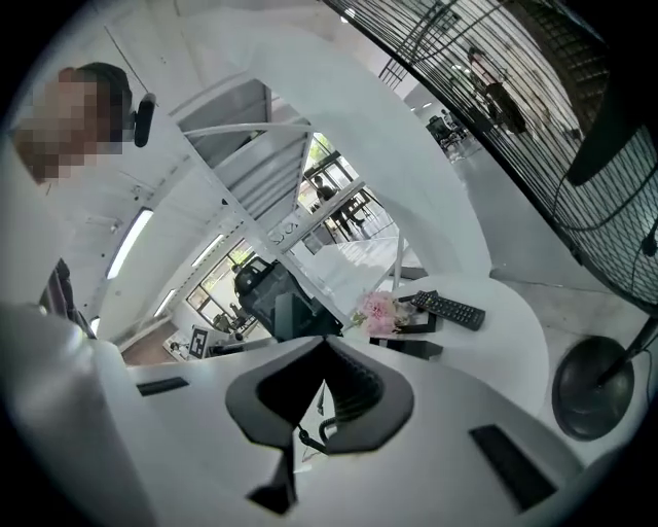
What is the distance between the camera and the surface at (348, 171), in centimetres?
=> Approx. 452.6 cm.
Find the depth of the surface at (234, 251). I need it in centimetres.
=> Approx. 442.3 cm.
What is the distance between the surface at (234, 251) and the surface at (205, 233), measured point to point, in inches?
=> Approx. 49.2 in.
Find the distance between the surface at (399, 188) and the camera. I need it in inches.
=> Approx. 19.1 in.
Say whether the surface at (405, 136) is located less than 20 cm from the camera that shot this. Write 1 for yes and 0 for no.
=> 0
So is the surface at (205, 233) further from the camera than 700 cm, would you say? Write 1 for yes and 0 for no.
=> 0
